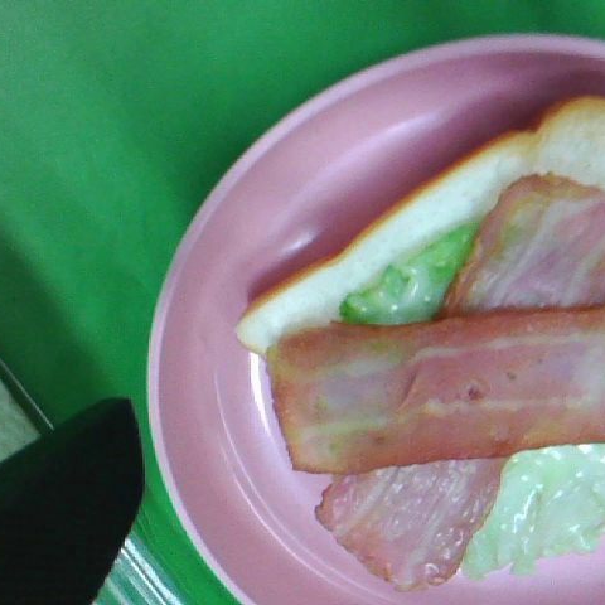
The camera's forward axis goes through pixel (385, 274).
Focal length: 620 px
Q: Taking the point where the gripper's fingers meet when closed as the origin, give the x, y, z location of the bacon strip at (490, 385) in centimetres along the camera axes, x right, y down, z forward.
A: (3.0, 0.0, 5.9)
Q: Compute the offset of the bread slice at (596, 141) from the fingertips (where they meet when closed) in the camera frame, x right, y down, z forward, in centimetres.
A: (5.7, -6.7, 4.7)
